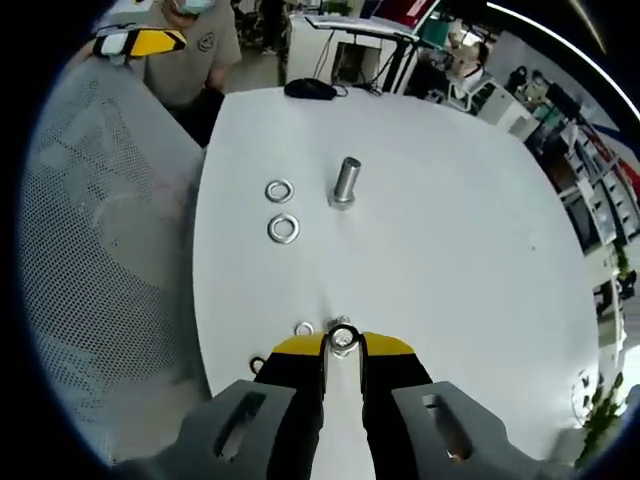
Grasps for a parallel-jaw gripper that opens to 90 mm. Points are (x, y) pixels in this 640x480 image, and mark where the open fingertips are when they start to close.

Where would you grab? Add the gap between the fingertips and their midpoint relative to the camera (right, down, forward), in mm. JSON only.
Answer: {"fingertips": [[321, 180], [370, 184]], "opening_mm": 56, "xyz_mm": [13, -65, 230]}

